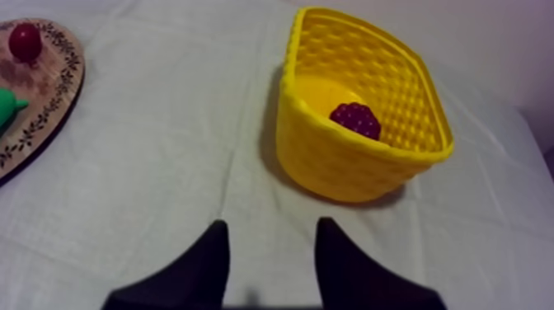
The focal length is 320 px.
In this image, the depth of the basket near (329, 165) is roughly twenty-eight centimetres.
Relative to the camera, the grapes near (357, 119) sits at a depth of thirty-five centimetres.
In the real scene, the basket near (329, 165) and the spot at (58, 79) are separated by thirty-two centimetres, point to point.
The estimated distance from the grapes near (357, 119) to the spot at (284, 189) is eleven centimetres.
The spot at (122, 178) has a depth from the camera of twenty-seven centimetres.
Of the spot at (539, 168) and the spot at (82, 236), the shallower in depth is the spot at (82, 236).
Looking through the camera, the spot at (284, 189) is about thirty-three centimetres away.
Straight-line distance, the spot at (190, 131) to the spot at (136, 198): ten centimetres.
